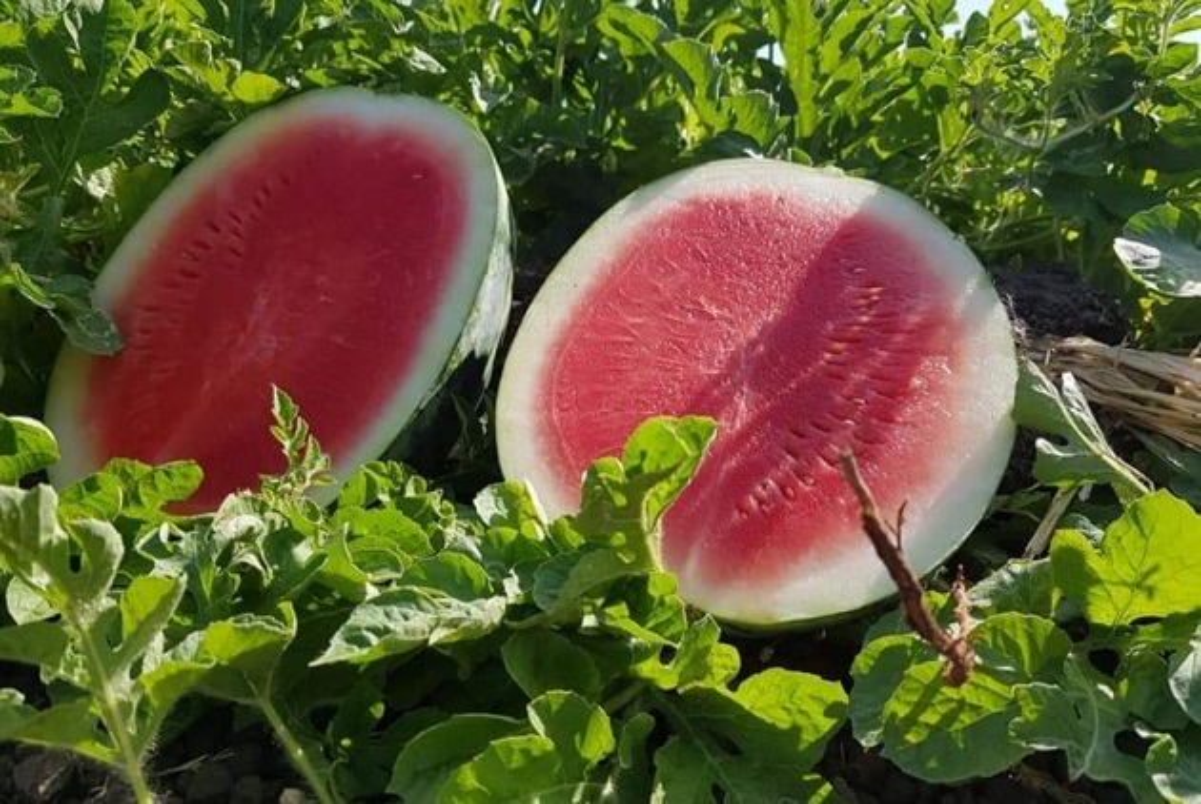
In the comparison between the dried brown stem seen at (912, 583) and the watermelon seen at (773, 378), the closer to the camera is the dried brown stem.
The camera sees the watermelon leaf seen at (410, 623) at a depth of eighty-seven centimetres.
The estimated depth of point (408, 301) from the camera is one hundred twenty centimetres.
